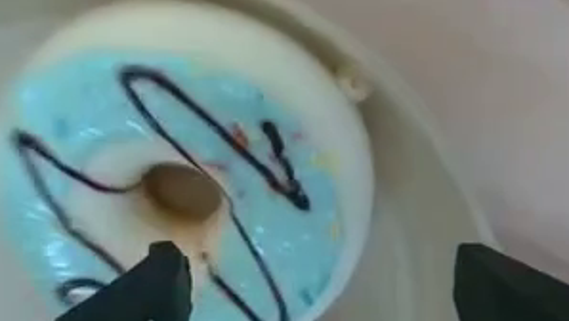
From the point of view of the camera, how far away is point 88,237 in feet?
0.417

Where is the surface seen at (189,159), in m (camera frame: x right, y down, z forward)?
(-0.018, 0.000, 0.118)

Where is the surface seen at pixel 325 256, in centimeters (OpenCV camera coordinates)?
(0.8, 1.9, 12.4)

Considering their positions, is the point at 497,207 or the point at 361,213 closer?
the point at 361,213

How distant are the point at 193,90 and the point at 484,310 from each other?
6.1 cm

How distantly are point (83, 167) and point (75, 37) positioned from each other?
0.025m

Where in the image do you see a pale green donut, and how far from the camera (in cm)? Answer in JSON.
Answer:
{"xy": [128, 140], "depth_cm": 11.7}

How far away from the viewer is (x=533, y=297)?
8.3 cm

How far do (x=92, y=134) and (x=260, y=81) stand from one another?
1.33 inches

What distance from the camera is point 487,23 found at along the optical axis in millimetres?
139

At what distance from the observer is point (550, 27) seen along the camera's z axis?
0.138 m

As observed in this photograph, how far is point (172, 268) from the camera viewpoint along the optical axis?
0.095m

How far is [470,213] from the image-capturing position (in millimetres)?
146

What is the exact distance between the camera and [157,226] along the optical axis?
0.135 metres

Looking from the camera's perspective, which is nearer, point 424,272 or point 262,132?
point 262,132

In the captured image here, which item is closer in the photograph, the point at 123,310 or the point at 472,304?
the point at 123,310

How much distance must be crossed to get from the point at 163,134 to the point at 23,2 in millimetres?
52

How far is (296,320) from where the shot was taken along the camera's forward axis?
131 mm
